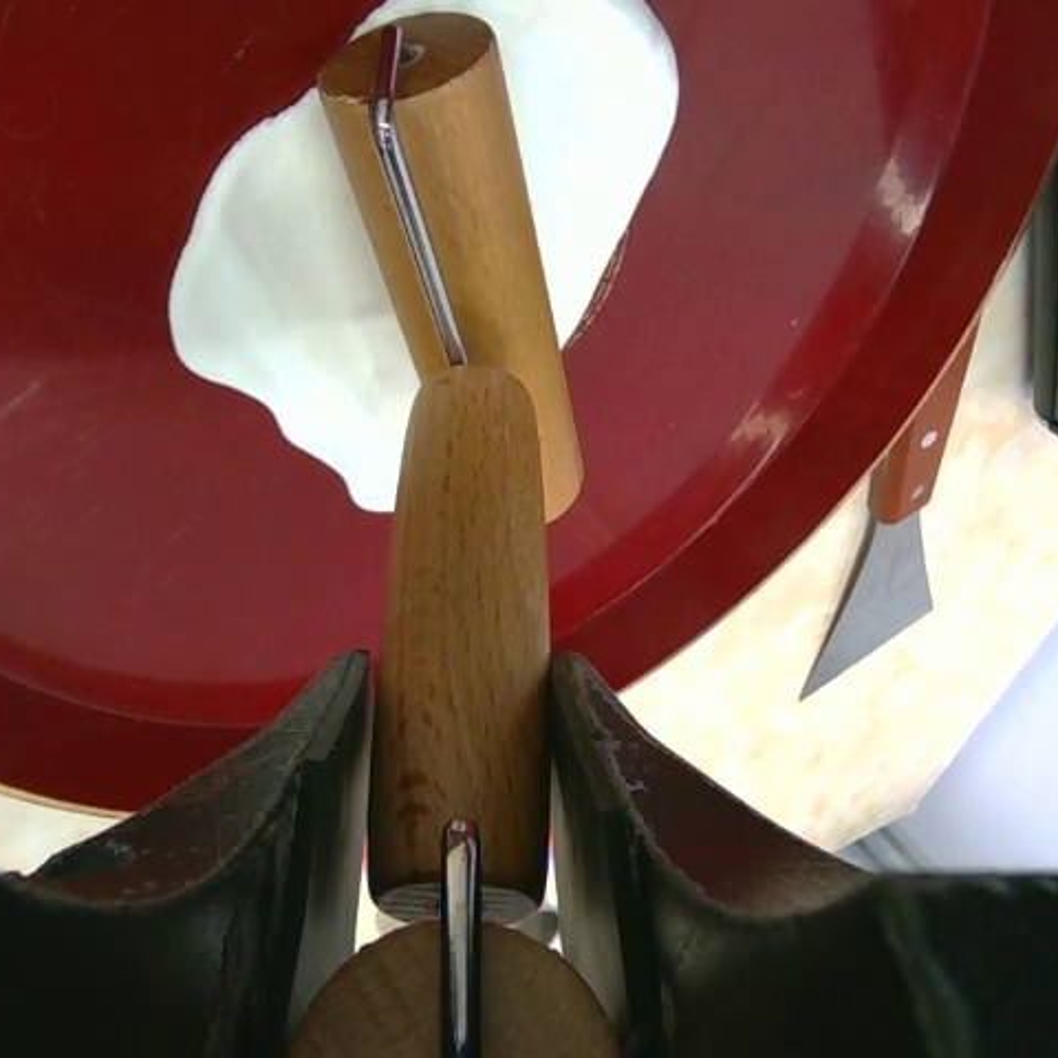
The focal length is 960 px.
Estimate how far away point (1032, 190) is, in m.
0.25
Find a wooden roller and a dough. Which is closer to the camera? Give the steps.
Wooden roller: pixel (461, 750), depth ≈ 12.1 cm
Dough: pixel (281, 314), depth ≈ 18.8 cm
Depths: 12.1 < 18.8
Closer to the camera: wooden roller
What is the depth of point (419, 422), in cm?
16.2
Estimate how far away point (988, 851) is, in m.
0.68
